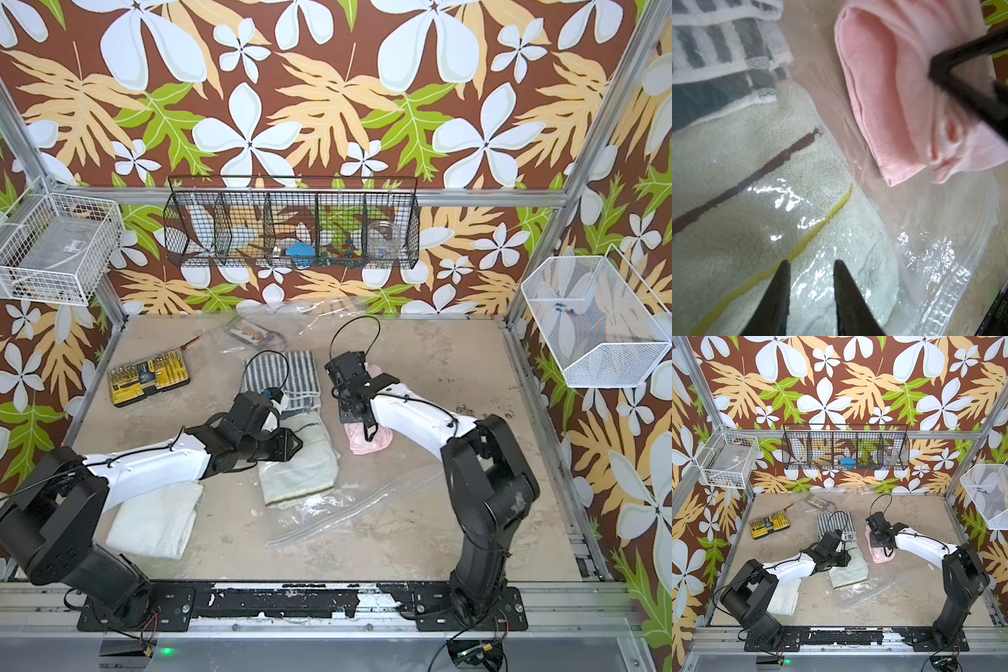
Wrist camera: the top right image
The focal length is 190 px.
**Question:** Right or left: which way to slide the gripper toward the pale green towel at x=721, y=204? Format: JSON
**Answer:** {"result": "left"}

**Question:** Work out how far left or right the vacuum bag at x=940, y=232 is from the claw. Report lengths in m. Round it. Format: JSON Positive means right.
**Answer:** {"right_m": 0.18}

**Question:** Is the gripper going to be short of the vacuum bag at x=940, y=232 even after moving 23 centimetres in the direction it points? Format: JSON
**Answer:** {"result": false}

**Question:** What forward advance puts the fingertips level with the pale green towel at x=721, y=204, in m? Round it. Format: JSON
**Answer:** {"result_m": 0.03}

